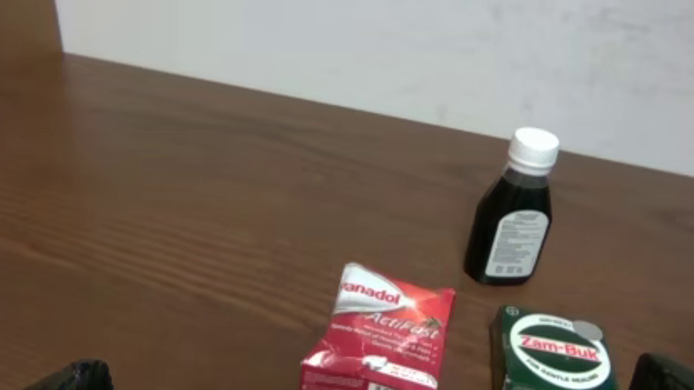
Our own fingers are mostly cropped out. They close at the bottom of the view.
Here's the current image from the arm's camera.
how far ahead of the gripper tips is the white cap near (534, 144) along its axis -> 0.244 m.
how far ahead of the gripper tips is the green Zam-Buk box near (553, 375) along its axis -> 0.144 m.
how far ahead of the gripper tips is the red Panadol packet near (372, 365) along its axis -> 0.131 m.
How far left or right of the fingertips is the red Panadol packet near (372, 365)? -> 0.007 m to the right.
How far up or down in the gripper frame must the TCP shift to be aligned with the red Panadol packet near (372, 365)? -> 0.122 m down.
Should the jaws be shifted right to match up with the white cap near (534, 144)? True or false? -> True.
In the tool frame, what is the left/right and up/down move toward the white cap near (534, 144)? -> 0.108 m to the right and 0.048 m down.
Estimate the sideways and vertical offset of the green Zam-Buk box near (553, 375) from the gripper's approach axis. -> 0.103 m to the right and 0.141 m down.
